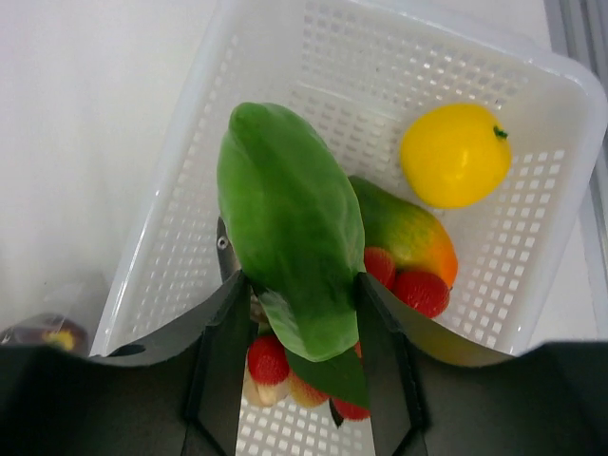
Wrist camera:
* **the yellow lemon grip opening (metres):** 0.08
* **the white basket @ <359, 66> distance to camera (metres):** 0.28
